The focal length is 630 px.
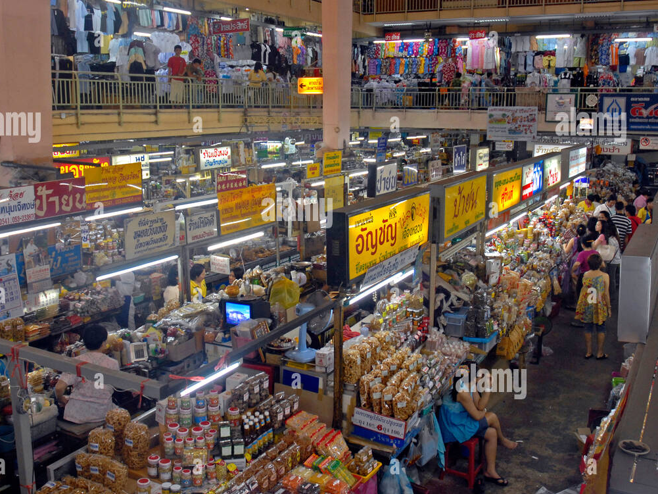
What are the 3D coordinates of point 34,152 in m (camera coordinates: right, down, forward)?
(-4.20, -1.34, 8.71)

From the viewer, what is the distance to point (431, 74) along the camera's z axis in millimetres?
24352

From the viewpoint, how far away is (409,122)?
72.9 feet

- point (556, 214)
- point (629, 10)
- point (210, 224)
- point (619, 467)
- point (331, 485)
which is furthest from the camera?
point (629, 10)

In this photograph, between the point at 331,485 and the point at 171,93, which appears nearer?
the point at 331,485

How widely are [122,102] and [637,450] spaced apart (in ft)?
46.0

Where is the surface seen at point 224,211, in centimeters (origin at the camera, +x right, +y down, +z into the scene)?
(-142, -48, 842)

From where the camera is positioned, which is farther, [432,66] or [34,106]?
[432,66]

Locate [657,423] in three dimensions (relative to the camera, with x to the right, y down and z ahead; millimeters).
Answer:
(1197, 643, 2355)

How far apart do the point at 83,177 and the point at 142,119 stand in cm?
789

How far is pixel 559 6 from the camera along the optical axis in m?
22.9

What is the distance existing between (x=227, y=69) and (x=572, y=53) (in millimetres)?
13952

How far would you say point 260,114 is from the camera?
61.9 feet

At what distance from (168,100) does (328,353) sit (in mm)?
11639

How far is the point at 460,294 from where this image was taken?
25.6ft

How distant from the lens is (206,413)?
5177 mm

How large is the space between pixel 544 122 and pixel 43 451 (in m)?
19.2

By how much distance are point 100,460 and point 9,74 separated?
19.8 ft

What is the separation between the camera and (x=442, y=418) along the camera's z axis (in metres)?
6.91

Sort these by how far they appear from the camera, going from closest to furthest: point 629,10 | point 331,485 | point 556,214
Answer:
point 331,485 → point 556,214 → point 629,10

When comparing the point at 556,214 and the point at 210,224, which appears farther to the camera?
the point at 556,214

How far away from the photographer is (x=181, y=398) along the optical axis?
5123mm

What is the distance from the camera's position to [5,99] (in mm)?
8382
